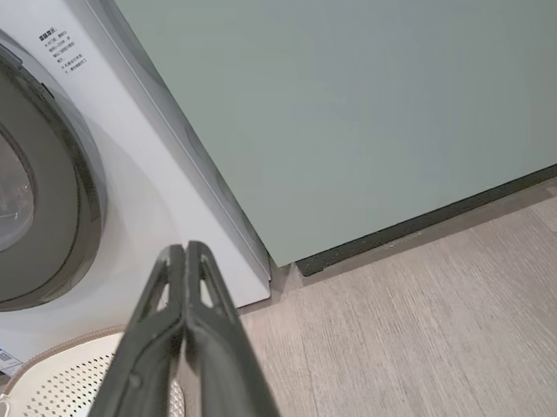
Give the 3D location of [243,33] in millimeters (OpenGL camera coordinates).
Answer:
(-36, 185, -428)

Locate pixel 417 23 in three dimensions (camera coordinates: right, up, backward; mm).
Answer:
(144, 195, -461)

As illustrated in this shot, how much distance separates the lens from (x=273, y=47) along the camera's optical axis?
0.445 meters

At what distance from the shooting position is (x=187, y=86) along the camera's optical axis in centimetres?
45.1

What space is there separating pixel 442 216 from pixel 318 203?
19.9cm

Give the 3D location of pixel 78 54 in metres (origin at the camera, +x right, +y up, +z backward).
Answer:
(-0.209, 0.165, -0.396)

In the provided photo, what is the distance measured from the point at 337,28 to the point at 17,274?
54.5cm

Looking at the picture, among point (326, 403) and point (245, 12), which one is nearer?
point (245, 12)

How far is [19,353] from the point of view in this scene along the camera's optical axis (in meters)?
0.727

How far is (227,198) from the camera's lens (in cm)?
60.1

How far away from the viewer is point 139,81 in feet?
1.464

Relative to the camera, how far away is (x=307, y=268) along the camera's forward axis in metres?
0.721

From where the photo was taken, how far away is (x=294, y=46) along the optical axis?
44.9 cm

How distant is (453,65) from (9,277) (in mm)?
653

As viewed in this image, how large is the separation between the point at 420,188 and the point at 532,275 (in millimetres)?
178

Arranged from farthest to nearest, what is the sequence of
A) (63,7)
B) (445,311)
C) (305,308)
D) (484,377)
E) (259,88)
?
(305,308)
(445,311)
(484,377)
(259,88)
(63,7)

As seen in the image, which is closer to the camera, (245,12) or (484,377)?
(245,12)

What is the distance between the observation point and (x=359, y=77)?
0.486 metres

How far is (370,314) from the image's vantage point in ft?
2.128

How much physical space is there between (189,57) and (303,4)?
128mm

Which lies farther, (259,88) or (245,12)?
(259,88)

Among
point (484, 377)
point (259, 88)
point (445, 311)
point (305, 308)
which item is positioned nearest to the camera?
point (259, 88)

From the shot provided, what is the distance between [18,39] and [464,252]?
2.161 ft
